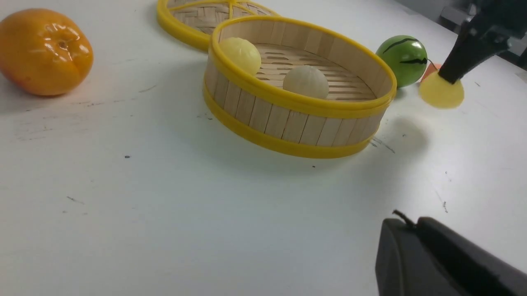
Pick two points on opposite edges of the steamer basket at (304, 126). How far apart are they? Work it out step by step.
Real size: about 19.6 cm
Edge pixels: (208, 59), (382, 117)
Apparent size = sqrt((382 - 208)^2 + (117 - 59)^2) = 183 px
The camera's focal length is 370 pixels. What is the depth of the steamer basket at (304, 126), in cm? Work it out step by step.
Distance = focal length * real size / apparent size = 370 * 19.6 / 183 = 39.6 cm
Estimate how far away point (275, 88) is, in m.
0.352
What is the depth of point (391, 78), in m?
0.441
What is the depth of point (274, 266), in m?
0.278
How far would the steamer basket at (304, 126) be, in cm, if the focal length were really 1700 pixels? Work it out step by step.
Distance = focal length * real size / apparent size = 1700 * 19.6 / 183 = 182.1 cm
